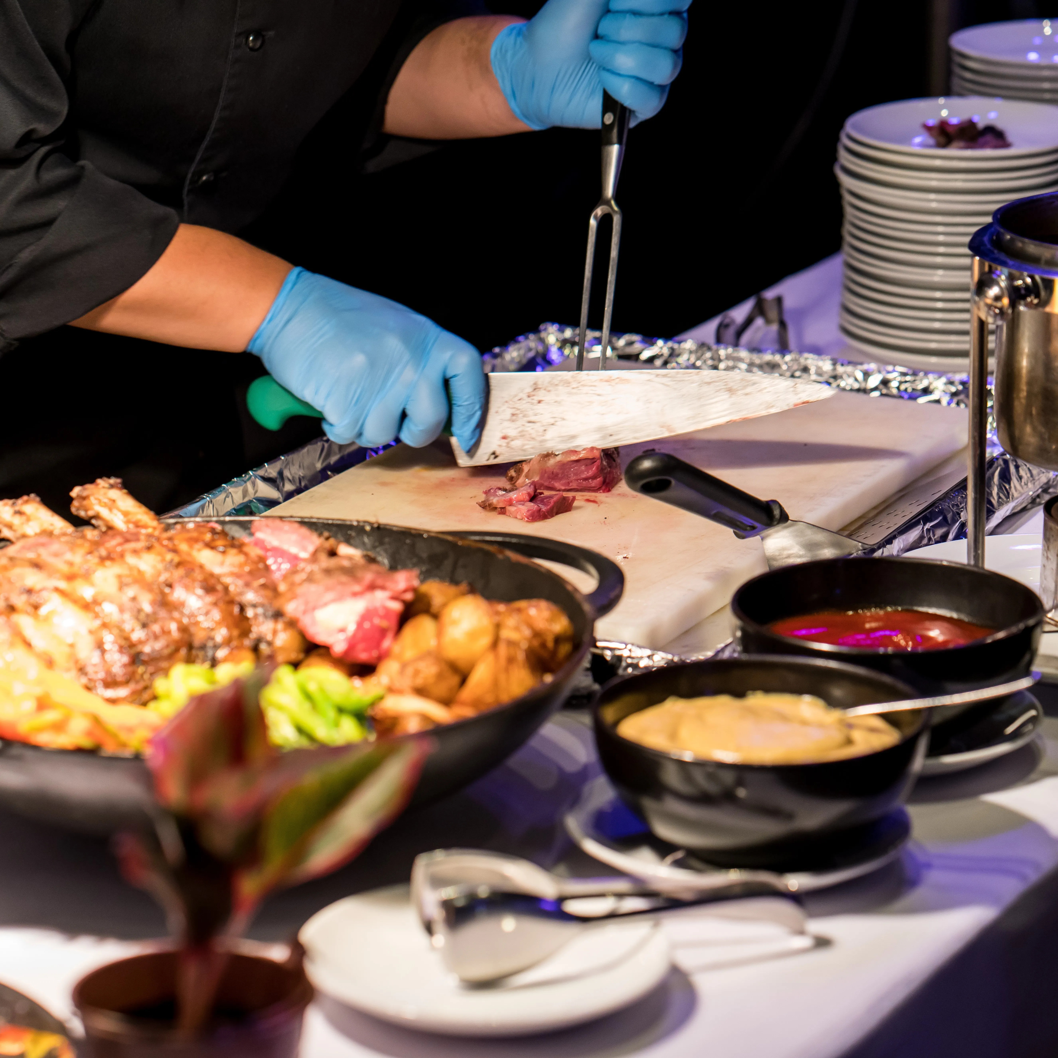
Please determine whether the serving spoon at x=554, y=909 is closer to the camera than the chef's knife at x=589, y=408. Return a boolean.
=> True
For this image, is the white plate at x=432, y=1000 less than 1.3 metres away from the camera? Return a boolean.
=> True
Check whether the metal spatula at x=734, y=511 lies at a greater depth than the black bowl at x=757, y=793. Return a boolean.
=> True
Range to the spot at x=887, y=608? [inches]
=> 49.6 inches
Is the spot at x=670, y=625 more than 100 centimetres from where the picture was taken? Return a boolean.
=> True
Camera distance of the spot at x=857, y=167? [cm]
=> 216.0 centimetres
